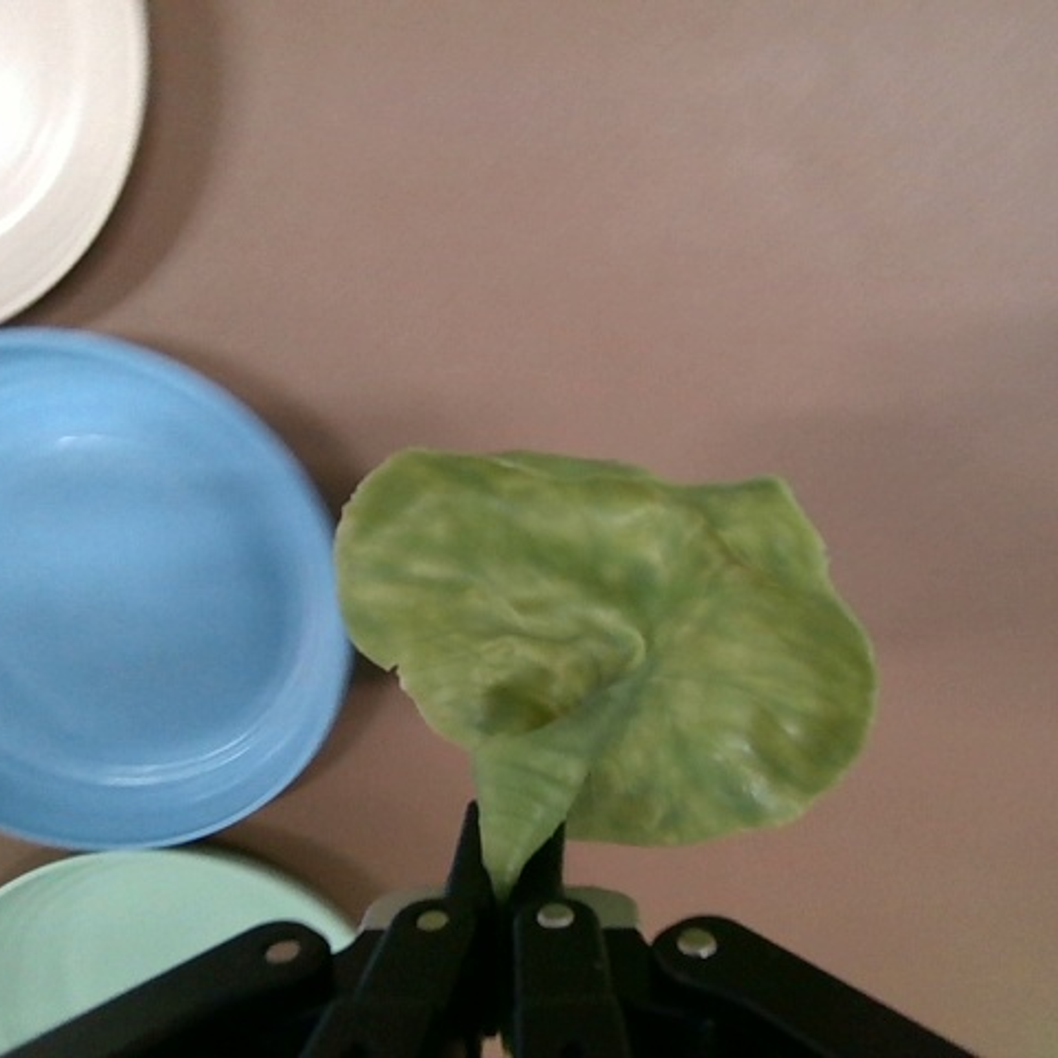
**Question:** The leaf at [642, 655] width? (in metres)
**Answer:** Somewhere near 0.075 metres.

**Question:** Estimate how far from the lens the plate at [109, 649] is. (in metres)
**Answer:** 0.332 metres from the camera.

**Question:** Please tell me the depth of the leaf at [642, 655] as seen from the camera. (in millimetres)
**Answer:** Roughly 137 millimetres.

